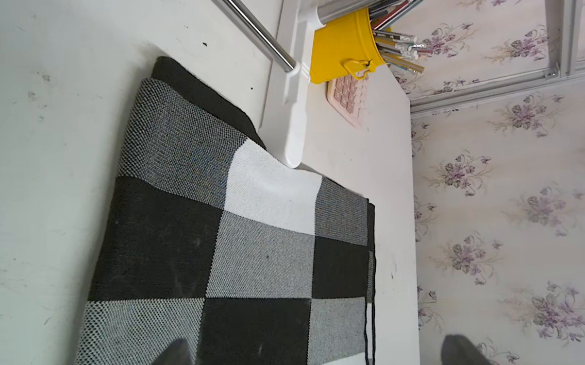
Question: Estimate the distance between the camera and point x=3, y=63.
Answer: It's about 21.5 centimetres away.

Question: Give me the depth of point x=431, y=233.
Answer: 94.0 centimetres from the camera.

Question: At what distance from the camera does point x=535, y=228 appear?
Answer: 80.3 centimetres from the camera.

